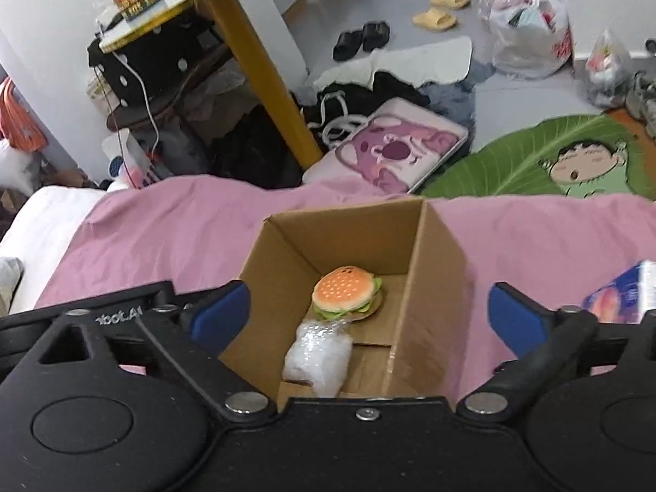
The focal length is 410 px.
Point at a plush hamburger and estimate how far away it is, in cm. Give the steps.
Location: (348, 294)
Endpoints: (312, 293), (380, 293)
Size in the image = 380 - 312 = 68 px
Real size ≈ 5.8 cm
Depth = focal length · real size / size in the image = 410 · 5.8 / 68 = 35.0 cm
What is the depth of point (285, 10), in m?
2.51
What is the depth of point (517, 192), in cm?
93.4
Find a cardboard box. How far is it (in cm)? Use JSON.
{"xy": [409, 351], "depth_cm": 20.9}
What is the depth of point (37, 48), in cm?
100.3
